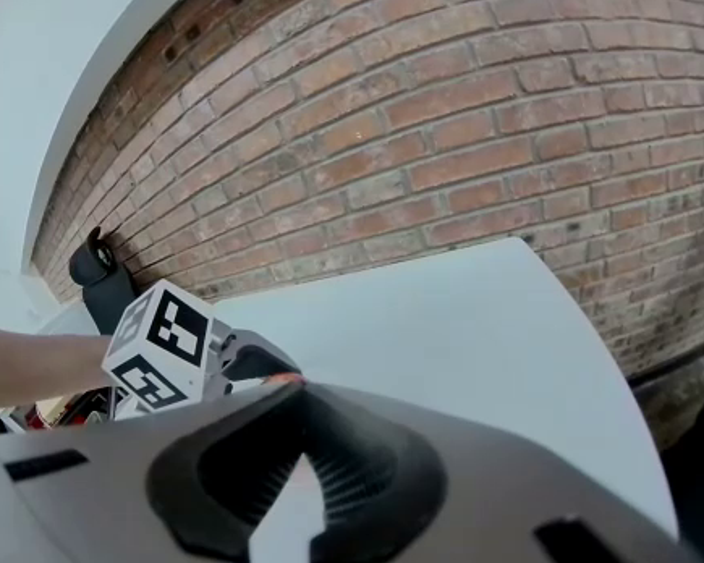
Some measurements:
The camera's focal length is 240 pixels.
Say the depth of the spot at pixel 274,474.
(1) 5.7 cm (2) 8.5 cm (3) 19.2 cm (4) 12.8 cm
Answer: (2) 8.5 cm
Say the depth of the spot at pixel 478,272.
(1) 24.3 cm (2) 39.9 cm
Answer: (2) 39.9 cm
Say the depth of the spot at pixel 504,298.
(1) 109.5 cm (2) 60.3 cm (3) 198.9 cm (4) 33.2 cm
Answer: (4) 33.2 cm
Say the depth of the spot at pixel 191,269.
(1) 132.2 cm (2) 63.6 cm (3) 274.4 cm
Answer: (2) 63.6 cm
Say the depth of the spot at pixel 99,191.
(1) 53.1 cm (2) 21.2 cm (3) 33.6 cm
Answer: (1) 53.1 cm
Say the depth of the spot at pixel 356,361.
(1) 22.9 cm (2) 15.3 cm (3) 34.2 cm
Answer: (3) 34.2 cm
